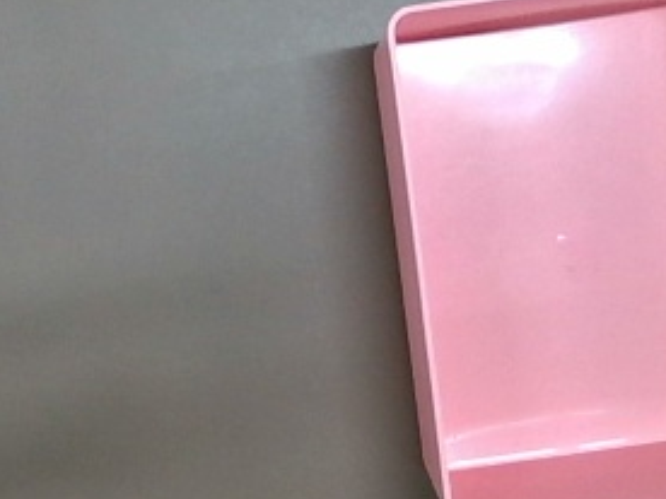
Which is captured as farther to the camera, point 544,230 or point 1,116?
point 544,230

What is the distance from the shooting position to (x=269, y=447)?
655 mm

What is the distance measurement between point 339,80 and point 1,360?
30.0cm

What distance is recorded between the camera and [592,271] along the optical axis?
669mm

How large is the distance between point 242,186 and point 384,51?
0.135 meters

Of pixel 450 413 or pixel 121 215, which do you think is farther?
pixel 450 413

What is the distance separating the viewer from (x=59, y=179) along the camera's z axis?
24.14 inches

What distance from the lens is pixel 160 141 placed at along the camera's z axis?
2.033ft

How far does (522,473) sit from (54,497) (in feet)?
1.058

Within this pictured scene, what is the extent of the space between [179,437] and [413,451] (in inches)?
6.43

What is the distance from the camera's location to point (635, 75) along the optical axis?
0.657 m

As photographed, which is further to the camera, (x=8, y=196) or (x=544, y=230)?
(x=544, y=230)

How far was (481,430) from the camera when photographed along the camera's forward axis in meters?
0.673

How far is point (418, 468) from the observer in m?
0.671

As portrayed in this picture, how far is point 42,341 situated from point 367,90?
0.280 metres

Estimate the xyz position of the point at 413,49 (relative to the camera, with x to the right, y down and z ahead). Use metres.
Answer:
(0.052, -0.134, 0.634)

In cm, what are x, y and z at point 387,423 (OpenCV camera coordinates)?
(3.5, 12.0, 66.4)

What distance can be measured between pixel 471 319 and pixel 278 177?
16.5 centimetres

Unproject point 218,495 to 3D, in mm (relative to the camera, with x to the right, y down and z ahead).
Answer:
(-81, 172, 654)

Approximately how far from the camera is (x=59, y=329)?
0.625m

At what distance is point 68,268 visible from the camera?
24.46 inches
